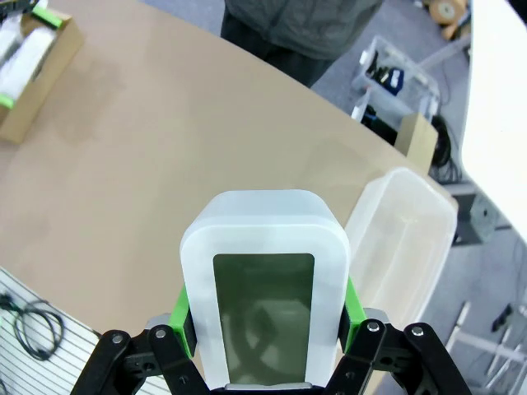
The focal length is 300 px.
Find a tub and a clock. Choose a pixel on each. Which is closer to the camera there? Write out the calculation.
Tub: at (408, 238), depth ≈ 60.4 cm
Clock: at (264, 284), depth ≈ 10.8 cm
Depths: 10.8 < 60.4
Closer to the camera: clock
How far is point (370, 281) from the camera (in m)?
0.580
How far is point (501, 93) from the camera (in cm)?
75.3
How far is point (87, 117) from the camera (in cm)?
45.8
